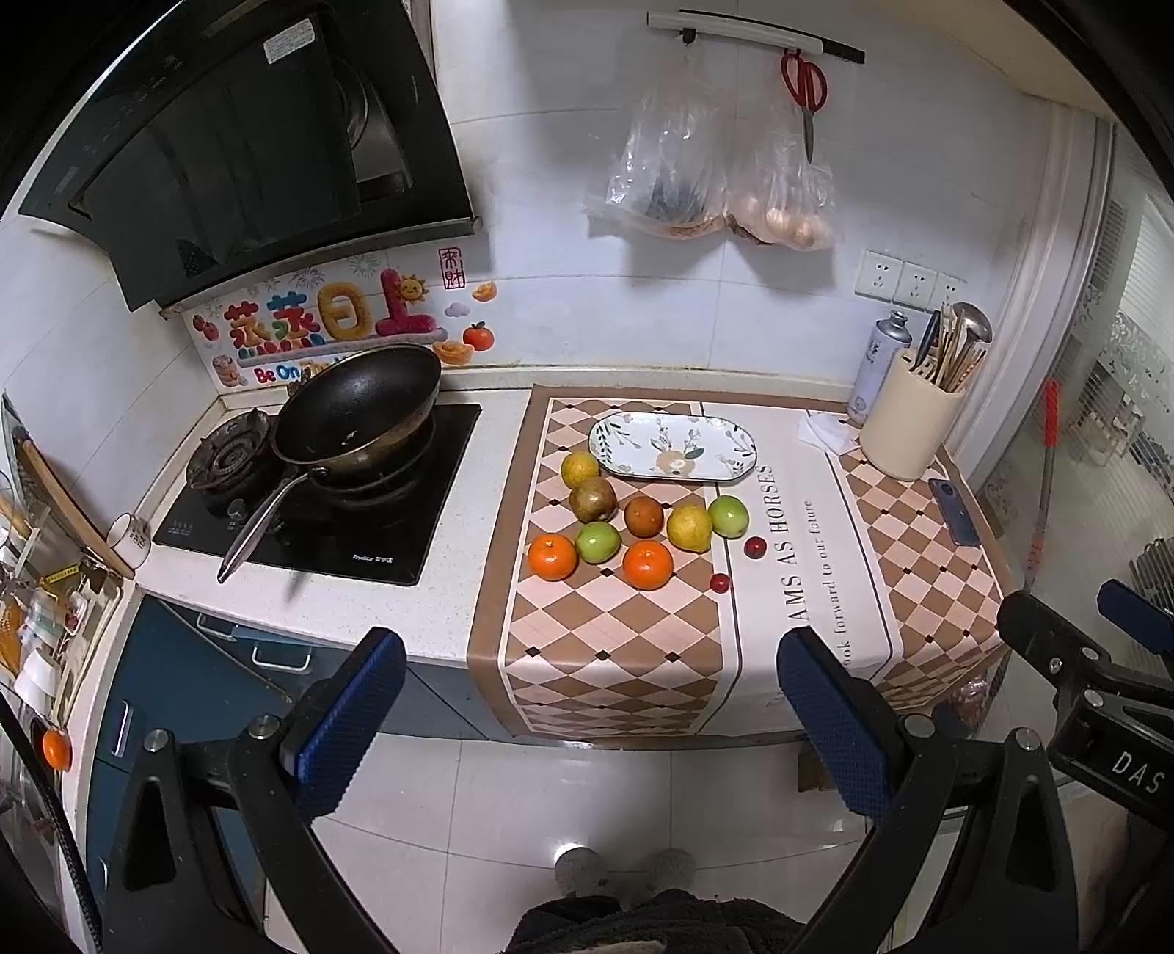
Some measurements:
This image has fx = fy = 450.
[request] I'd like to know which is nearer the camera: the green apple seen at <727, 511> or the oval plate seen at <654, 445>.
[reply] The green apple.
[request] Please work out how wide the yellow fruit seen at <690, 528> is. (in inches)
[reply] Roughly 2.4 inches.
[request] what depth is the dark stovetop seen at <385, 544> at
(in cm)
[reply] Roughly 62.6 centimeters.
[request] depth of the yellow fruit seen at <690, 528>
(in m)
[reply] Roughly 0.583 meters.
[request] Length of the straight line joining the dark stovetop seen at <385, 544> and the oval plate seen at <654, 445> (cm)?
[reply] Roughly 46.1 centimeters.
